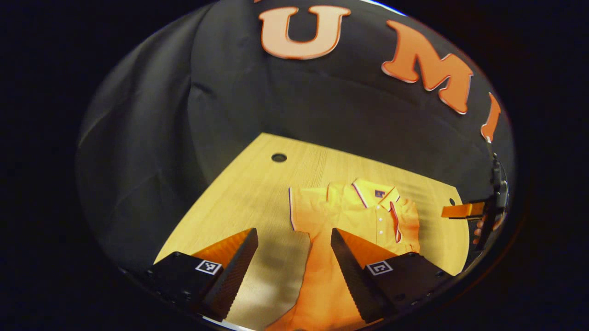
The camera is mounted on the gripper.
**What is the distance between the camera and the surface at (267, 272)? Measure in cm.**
22.4 centimeters

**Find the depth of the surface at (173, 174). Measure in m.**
0.530 meters

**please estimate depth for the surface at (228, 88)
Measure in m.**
0.484 meters

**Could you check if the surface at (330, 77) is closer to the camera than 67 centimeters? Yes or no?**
yes

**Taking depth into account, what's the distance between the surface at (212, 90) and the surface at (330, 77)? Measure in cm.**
50.0 centimeters

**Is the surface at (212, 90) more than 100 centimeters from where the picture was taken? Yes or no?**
no

